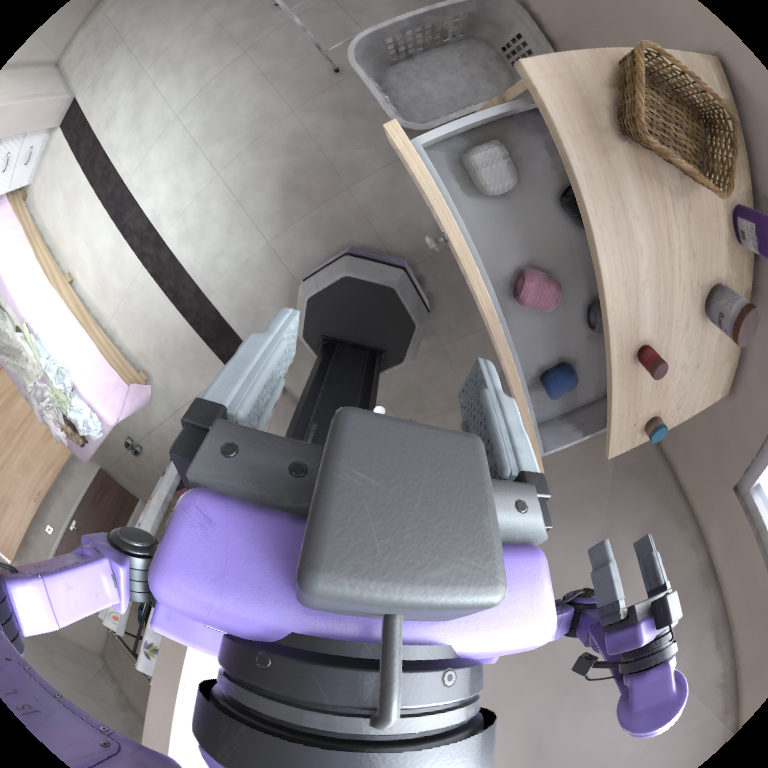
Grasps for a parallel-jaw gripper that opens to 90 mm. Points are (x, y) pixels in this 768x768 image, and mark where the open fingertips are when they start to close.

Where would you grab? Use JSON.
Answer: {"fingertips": [[463, 177], [512, 157]]}

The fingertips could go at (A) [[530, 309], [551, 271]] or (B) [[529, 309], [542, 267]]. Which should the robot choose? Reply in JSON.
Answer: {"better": "B", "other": "blocked"}

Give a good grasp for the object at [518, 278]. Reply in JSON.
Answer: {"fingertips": [[526, 309], [545, 267]]}

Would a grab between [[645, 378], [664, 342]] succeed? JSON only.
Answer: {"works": true}

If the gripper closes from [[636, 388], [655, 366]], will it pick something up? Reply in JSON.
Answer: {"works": false, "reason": "finger_hits_object"}

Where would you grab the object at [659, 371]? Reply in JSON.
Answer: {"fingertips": [[641, 372], [661, 349]]}

